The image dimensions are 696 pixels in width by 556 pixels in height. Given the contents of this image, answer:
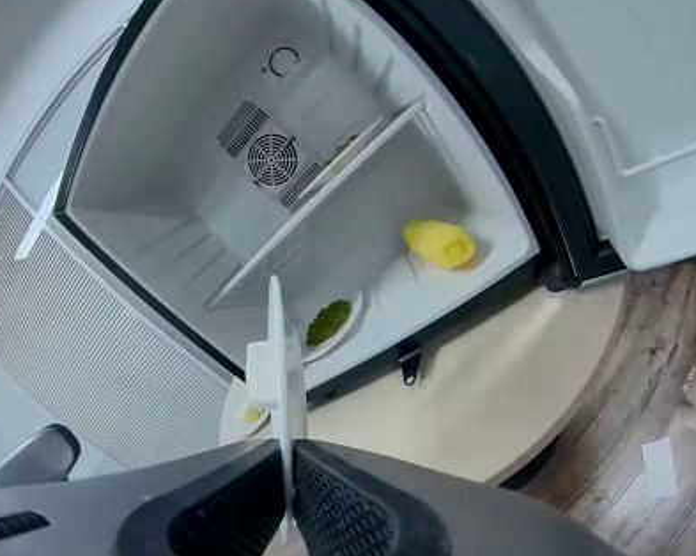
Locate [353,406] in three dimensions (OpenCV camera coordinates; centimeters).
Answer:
(1.2, 17.5, 34.5)

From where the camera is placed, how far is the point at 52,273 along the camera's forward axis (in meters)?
0.943

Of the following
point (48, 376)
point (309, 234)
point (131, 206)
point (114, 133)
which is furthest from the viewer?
point (48, 376)

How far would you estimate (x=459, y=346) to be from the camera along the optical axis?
12.18 inches

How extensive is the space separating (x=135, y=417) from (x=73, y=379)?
478 millimetres

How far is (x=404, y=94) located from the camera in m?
0.261

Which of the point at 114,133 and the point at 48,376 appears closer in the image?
the point at 114,133

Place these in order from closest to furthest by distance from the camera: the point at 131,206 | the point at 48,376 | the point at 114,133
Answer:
the point at 114,133
the point at 131,206
the point at 48,376

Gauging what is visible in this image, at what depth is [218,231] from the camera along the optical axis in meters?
0.464

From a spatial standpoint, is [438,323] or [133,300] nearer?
[438,323]

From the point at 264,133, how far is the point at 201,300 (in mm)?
283

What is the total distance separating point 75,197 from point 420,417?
0.496m

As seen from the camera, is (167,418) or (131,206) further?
(167,418)

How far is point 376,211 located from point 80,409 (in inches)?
81.58

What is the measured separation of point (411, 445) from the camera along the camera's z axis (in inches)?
9.75

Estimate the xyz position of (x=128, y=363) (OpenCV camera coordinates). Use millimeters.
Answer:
(-1239, 472, 1146)

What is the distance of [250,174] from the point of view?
423 mm

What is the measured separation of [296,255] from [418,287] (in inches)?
9.45

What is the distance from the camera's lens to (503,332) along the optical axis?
11.13 inches

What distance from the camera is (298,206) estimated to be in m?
0.450

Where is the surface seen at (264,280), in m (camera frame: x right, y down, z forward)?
(-0.160, 0.003, 0.502)

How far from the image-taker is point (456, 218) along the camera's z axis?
40.1 cm

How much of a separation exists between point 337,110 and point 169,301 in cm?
37.2
